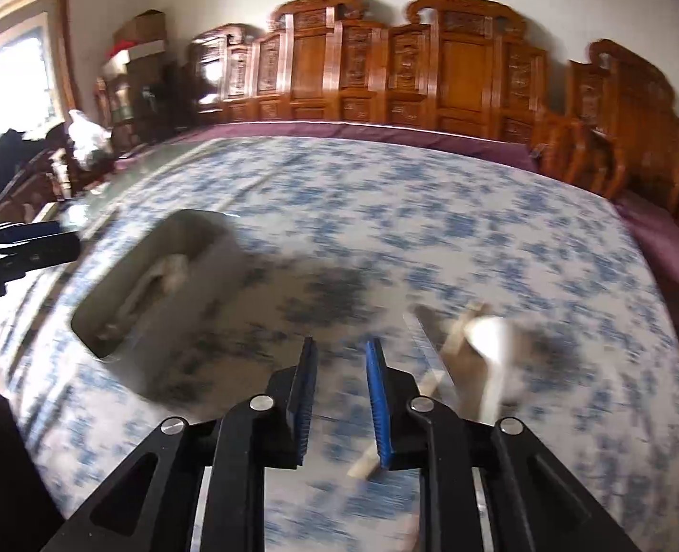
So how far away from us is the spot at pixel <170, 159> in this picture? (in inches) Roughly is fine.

Its depth is about 27in.

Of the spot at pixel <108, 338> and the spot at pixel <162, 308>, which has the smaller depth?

The spot at pixel <162, 308> is closer to the camera.

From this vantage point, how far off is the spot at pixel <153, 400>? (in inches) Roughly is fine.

Looks like 8in.

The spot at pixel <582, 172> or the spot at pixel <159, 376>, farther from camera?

The spot at pixel <582, 172> is farther.

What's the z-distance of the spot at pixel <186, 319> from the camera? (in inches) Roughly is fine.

It's 10in away.

